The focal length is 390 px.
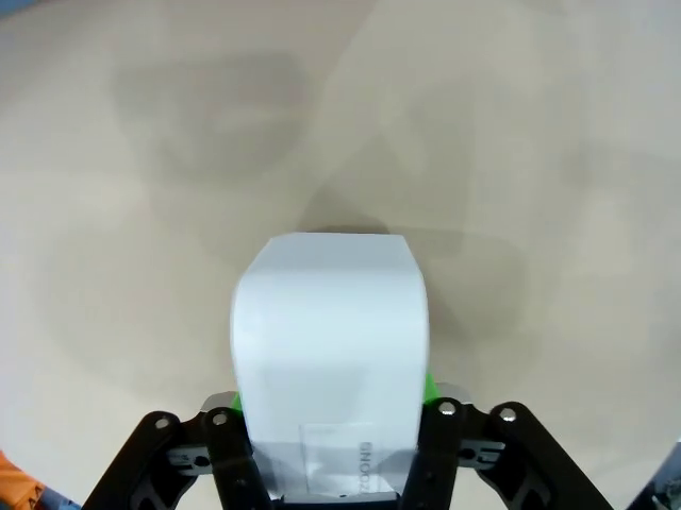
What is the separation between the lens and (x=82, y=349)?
0.188 metres

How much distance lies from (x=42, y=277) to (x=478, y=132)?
0.769ft

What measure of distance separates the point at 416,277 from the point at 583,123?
0.108 metres

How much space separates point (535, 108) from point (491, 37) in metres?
0.033

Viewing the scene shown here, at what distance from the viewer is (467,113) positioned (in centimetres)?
13.4

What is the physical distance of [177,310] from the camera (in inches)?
6.78

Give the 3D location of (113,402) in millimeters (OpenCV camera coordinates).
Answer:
(-141, 88, 199)

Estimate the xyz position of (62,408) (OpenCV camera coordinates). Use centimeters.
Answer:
(-19.8, 10.6, 21.0)

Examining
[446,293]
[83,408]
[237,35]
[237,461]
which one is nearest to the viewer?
[237,461]

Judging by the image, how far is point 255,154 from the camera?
145mm

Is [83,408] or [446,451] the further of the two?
[83,408]

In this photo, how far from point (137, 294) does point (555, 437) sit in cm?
24.3

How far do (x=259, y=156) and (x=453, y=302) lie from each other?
101mm

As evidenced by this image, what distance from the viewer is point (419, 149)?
14.1 centimetres

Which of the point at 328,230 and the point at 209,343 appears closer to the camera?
the point at 328,230

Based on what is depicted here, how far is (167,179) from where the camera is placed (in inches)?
5.93

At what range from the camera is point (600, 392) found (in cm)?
17.4

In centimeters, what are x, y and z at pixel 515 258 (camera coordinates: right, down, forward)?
(7.4, -0.1, 15.2)

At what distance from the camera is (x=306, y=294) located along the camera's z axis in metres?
0.088

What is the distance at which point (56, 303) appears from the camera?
0.179 metres

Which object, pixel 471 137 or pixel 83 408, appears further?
pixel 83 408

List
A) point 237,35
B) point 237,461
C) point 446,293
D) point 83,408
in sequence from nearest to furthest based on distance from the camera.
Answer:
point 237,461 → point 237,35 → point 446,293 → point 83,408

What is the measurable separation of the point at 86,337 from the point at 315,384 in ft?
0.555
